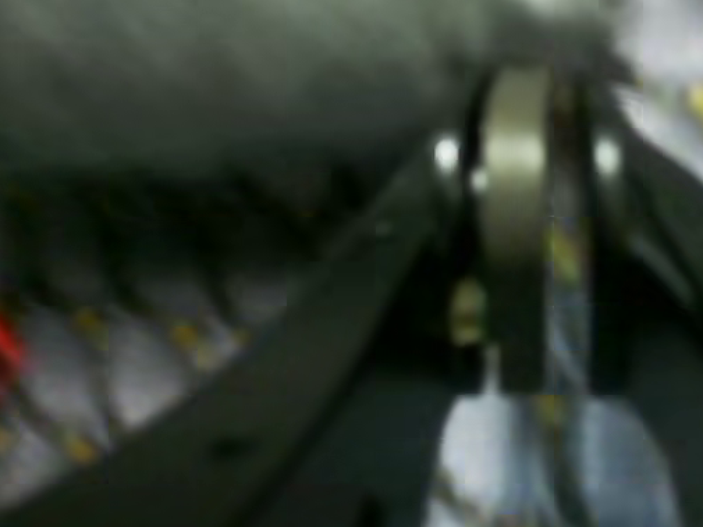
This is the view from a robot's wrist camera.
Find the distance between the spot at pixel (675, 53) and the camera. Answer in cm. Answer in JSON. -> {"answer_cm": 13.6}
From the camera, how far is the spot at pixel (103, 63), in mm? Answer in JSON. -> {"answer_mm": 148}
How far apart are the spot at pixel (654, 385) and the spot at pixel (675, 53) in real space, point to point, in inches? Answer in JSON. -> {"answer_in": 3.2}
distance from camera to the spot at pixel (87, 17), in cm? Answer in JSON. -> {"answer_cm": 14.5}
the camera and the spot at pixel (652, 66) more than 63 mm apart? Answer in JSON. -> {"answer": true}
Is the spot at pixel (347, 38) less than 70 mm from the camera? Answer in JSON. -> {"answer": false}
